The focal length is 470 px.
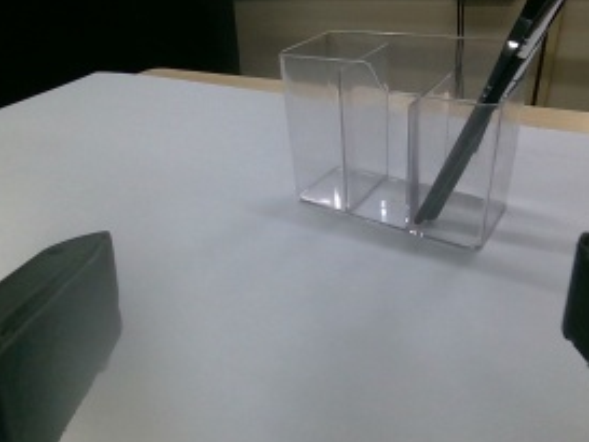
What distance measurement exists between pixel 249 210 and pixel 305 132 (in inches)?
2.68

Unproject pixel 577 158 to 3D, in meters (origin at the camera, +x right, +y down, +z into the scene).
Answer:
(0.203, -0.045, 0.332)

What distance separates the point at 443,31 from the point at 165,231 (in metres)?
1.345

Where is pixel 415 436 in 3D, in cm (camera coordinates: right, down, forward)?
(4.5, 8.1, 17.4)

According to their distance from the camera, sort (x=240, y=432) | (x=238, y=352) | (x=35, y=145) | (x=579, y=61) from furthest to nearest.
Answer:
(x=579, y=61)
(x=35, y=145)
(x=238, y=352)
(x=240, y=432)

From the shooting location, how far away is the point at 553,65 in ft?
4.304

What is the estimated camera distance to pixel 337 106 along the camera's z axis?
0.262 meters

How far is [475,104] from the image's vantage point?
0.704ft

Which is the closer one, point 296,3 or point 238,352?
point 238,352

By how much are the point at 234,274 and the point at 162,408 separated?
86 millimetres

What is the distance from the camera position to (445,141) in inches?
9.18

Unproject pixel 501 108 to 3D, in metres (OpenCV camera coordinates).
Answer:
(0.096, -0.052, 0.214)

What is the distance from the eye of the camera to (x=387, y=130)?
0.250 m

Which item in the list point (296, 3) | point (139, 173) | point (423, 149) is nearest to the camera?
point (423, 149)

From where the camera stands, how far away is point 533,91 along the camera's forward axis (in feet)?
4.508

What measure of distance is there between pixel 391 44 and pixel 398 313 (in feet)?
0.540

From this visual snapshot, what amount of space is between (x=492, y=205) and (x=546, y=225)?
46 mm

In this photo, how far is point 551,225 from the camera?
27.1 cm

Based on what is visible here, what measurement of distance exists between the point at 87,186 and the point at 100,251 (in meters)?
0.324

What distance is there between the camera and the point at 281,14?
5.375ft

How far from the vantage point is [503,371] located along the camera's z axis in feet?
0.631

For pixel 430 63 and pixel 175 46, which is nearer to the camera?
pixel 430 63

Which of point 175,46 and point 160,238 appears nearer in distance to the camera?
point 160,238
